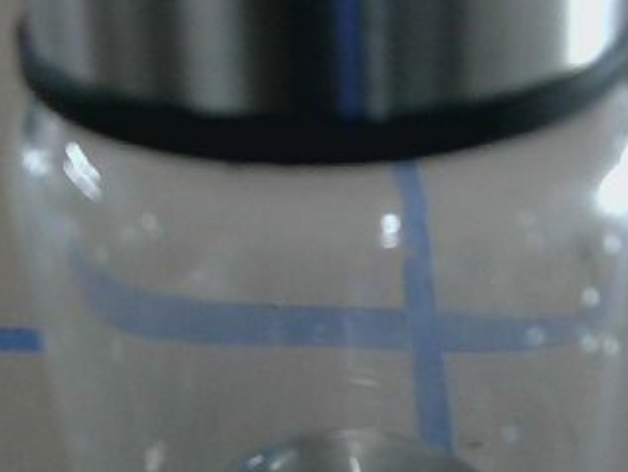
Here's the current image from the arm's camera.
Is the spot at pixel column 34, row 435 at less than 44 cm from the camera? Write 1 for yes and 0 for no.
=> 1
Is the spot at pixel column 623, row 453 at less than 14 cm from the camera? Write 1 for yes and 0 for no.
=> 0
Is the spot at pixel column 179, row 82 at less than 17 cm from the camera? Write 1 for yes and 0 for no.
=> 0
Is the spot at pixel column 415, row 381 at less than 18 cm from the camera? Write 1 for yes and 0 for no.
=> 0
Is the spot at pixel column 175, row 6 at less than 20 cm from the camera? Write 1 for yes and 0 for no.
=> 0
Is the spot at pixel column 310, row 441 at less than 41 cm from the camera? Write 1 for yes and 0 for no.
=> 1
